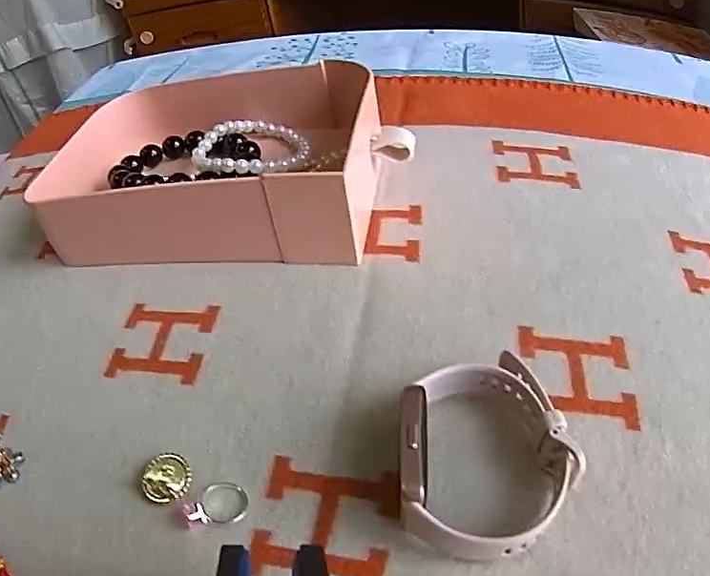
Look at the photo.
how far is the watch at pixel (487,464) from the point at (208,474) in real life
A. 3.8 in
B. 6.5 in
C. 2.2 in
A
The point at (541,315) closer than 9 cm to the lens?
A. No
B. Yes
A
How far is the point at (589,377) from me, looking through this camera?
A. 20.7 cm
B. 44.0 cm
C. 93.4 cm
A
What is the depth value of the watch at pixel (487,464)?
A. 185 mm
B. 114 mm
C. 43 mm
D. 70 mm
A
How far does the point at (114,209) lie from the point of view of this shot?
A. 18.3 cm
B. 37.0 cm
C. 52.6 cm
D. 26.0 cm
D
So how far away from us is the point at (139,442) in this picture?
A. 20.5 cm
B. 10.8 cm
A
